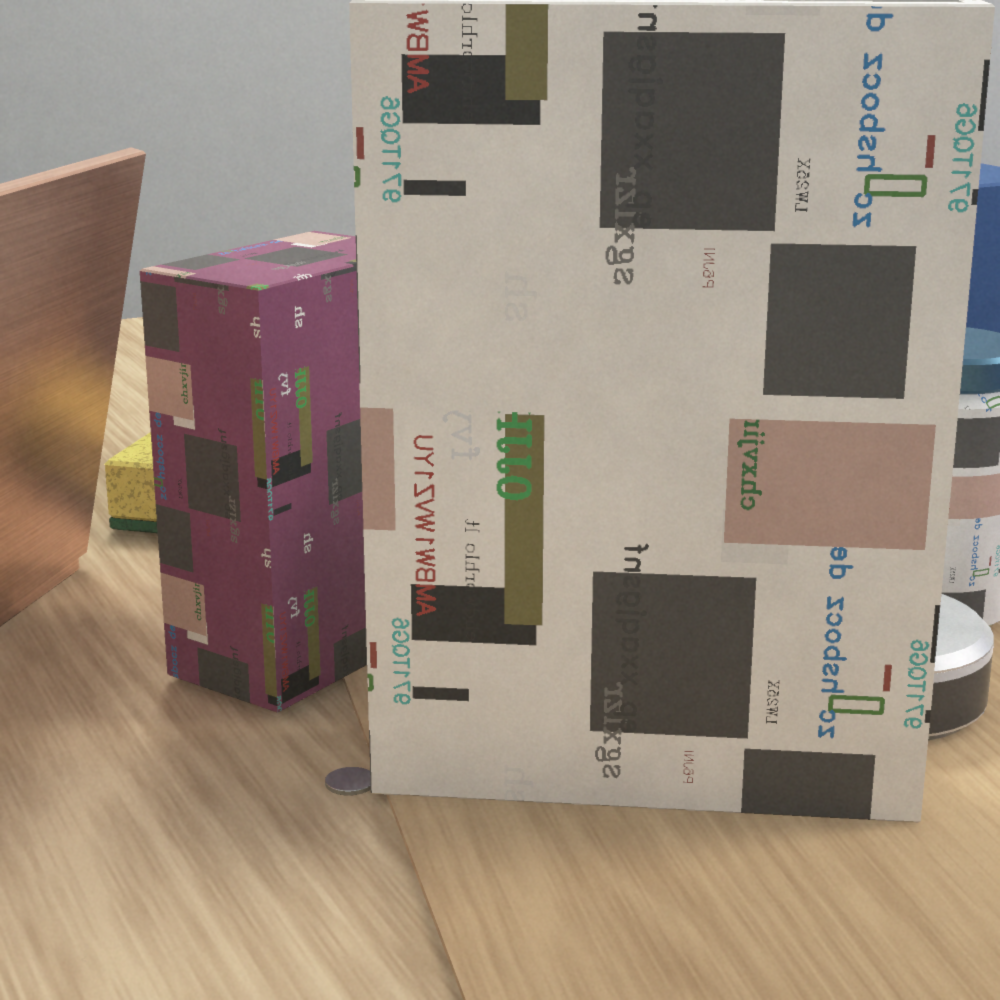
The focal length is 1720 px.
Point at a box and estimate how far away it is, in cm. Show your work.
Position in the image: (258, 465)
Edge pixels: (247, 246), (278, 711)
Apparent size = √((278 - 247)² + (711 - 246)²) = 466 px
True size ≈ 18.4 cm
Distance from the camera = focal length × true size / apparent size = 1720 × 18.4 / 466 = 67.9 cm
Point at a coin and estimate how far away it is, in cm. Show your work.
Position in the image: (348, 781)
Edge pixels: (325, 781), (369, 781)
Apparent size = 369 - 325 = 44 px
True size ≈ 1.6 cm
Distance from the camera = focal length × true size / apparent size = 1720 × 1.6 / 44 = 62.5 cm
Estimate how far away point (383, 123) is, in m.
0.535
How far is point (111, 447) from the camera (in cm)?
101.4
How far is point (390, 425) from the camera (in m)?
0.567
